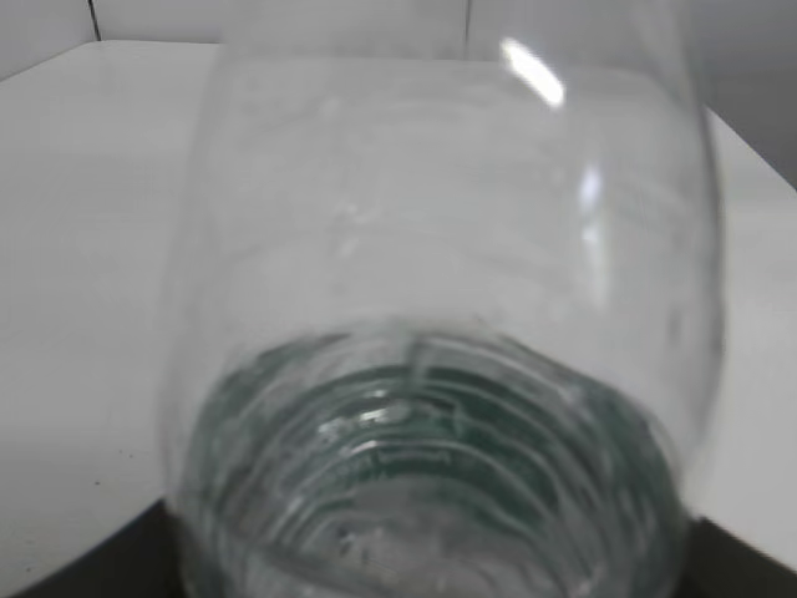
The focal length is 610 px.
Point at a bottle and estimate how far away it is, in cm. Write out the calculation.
Position in the image: (443, 280)
Endpoints: (169, 299), (720, 299)
Span in the image = 720 - 169 = 551 px
True span ≈ 23.9 cm
Depth = focal length · true span / span in the image = 610 · 23.9 / 551 = 26.5 cm
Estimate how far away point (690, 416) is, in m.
0.21
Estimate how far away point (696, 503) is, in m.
0.19
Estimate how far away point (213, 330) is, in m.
0.24
